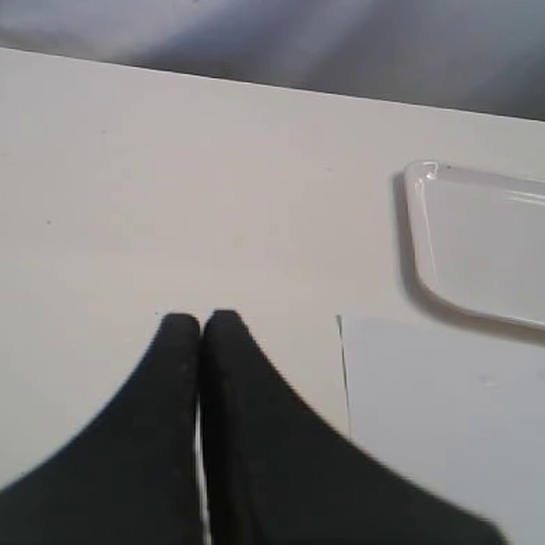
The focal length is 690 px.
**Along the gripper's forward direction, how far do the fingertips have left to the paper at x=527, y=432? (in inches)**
Around 7.8 inches forward.

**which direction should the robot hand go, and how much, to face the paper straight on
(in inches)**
6.7 inches right and 6.6 inches down in the tool frame.

